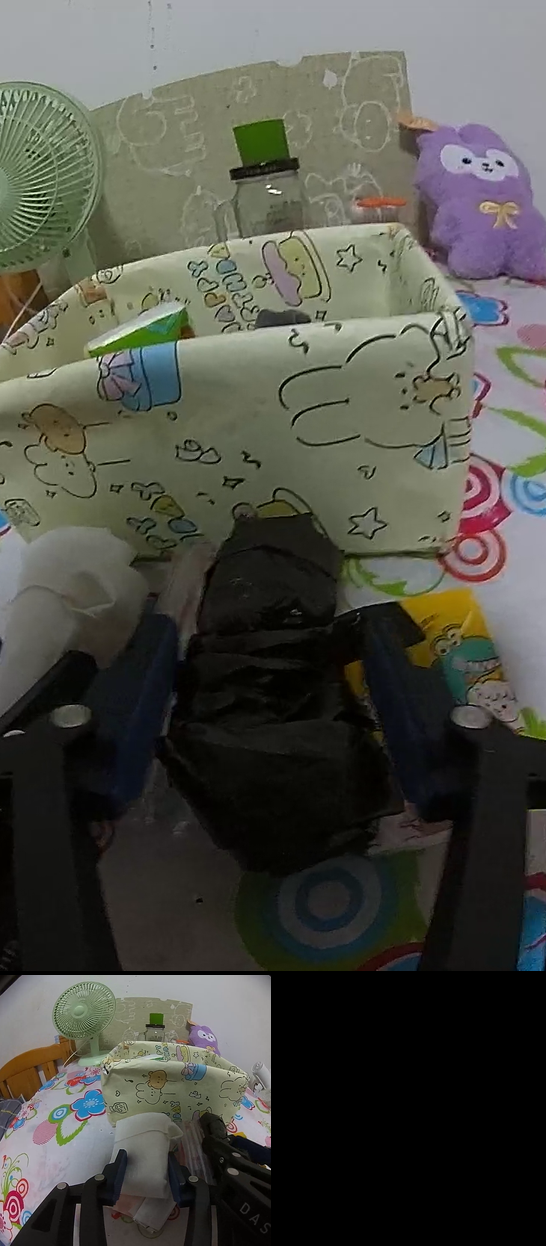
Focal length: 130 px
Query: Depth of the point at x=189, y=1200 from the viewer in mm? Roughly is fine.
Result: Approx. 56 mm.
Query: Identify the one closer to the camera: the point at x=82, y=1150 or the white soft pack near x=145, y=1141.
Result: The white soft pack near x=145, y=1141.
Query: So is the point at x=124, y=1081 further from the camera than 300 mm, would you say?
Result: Nope.
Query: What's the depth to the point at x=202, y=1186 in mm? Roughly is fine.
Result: Approx. 59 mm.
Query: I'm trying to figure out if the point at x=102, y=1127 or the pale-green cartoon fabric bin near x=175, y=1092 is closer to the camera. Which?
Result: The pale-green cartoon fabric bin near x=175, y=1092.
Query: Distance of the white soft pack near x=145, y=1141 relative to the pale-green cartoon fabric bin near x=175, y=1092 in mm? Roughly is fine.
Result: Approx. 67 mm.
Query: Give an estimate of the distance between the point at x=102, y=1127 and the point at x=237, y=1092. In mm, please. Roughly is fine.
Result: Approx. 200 mm.
